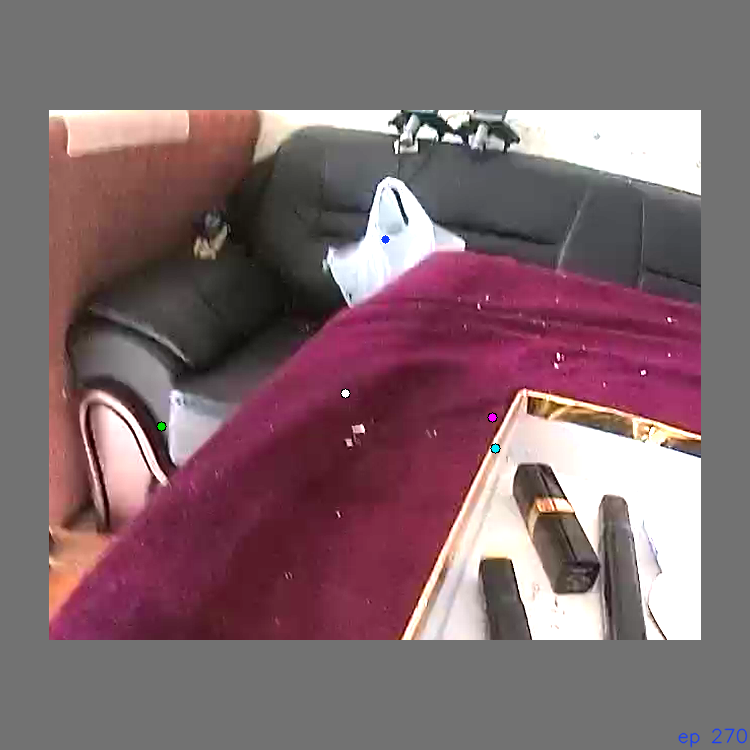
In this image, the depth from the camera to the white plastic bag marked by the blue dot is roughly 129cm.
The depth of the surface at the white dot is 36cm.
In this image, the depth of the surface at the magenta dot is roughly 37cm.
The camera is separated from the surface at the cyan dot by 26cm.
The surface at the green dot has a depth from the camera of 122cm.
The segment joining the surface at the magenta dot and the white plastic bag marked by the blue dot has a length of 98cm.
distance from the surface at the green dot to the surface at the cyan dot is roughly 108cm
